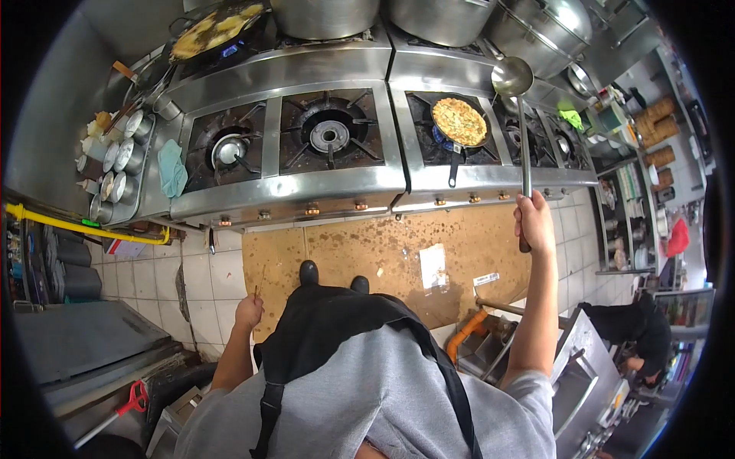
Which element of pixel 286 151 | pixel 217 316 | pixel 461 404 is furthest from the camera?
pixel 217 316

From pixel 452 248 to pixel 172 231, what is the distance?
183.6 centimetres

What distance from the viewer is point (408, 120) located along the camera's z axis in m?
0.685

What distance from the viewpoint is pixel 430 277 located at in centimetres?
135.3

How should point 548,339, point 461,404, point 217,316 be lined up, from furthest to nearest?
point 217,316
point 548,339
point 461,404

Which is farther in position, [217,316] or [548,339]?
[217,316]

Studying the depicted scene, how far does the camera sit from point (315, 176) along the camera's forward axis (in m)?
0.638

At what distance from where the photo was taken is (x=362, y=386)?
0.206 metres

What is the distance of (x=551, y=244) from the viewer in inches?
11.86

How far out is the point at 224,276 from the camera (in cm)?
127.4

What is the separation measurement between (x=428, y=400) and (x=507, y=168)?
2.491 ft

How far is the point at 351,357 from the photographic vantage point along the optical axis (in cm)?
24.9

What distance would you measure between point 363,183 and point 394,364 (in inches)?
19.77

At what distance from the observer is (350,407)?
0.179m

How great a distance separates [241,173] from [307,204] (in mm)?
257

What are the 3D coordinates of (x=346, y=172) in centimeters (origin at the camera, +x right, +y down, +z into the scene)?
(-4.4, -15.5, 64.1)

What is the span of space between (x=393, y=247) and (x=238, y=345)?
1.046 metres

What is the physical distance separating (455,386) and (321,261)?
3.813 feet

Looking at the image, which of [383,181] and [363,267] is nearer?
[383,181]

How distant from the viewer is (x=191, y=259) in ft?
4.133

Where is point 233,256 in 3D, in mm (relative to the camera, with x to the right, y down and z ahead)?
(-803, 174, 1300)

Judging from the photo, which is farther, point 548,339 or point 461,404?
point 548,339

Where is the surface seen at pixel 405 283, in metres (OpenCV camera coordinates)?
(0.246, 0.320, 1.334)
